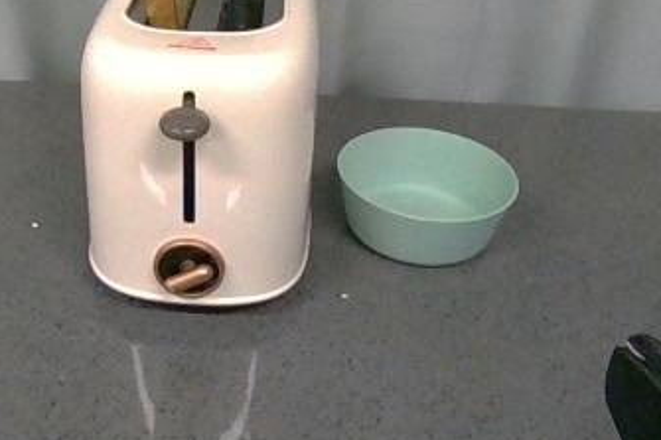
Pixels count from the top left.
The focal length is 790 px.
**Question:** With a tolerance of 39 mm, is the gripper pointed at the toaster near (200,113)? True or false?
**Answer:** false

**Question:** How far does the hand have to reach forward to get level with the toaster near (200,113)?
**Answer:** 10.8 in

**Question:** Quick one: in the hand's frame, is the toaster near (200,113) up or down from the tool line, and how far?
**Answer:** 3.5 in down

